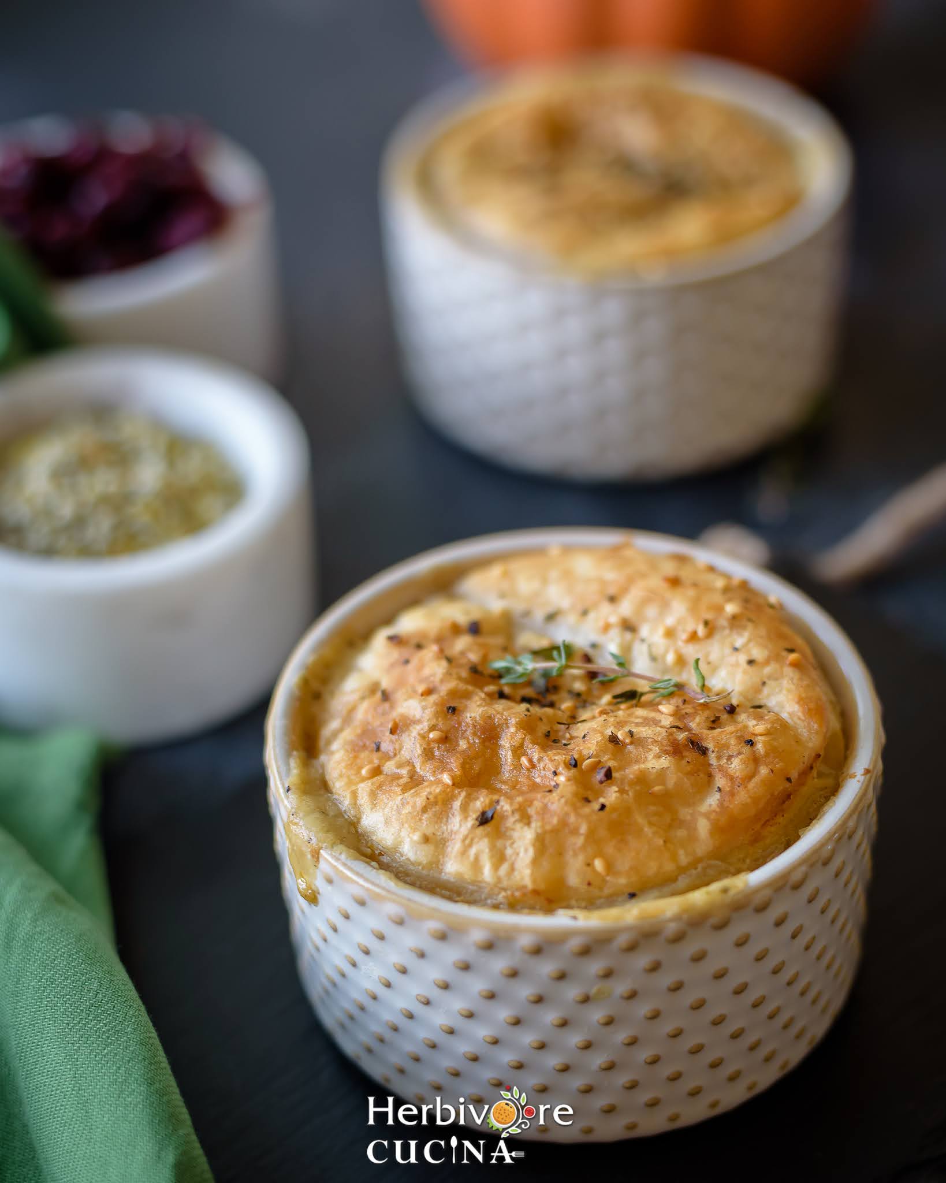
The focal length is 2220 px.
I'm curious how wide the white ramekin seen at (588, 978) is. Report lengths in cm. about 9.8 centimetres
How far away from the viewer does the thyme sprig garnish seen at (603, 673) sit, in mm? about 382 millimetres
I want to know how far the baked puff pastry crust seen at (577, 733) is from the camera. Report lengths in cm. about 36.7 centimetres
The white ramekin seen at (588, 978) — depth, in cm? about 34.2 centimetres
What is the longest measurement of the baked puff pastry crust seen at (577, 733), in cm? about 8.8 centimetres
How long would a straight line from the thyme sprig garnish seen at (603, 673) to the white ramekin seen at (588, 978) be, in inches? about 2.4 inches
